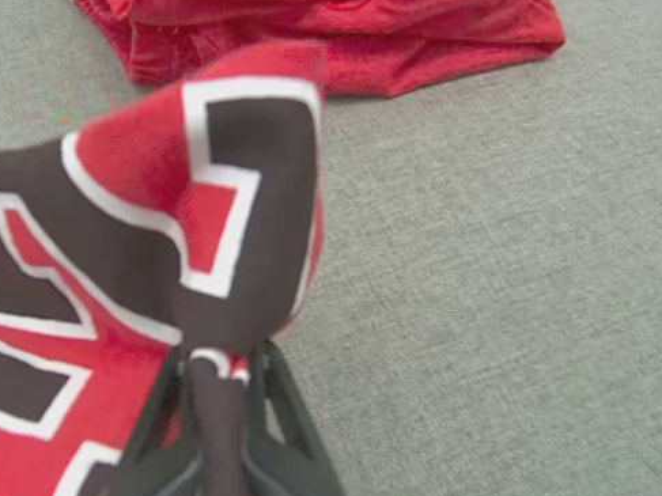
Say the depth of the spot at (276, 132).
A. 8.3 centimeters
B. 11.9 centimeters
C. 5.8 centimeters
A. 8.3 centimeters
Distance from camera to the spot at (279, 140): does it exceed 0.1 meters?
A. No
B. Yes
A. No
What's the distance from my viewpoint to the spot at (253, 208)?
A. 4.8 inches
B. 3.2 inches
B. 3.2 inches
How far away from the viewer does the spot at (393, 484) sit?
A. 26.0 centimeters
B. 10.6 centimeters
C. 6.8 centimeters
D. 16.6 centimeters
D. 16.6 centimeters
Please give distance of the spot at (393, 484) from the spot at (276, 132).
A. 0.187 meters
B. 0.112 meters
B. 0.112 meters
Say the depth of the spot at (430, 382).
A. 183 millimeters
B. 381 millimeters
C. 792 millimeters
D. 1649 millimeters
A. 183 millimeters
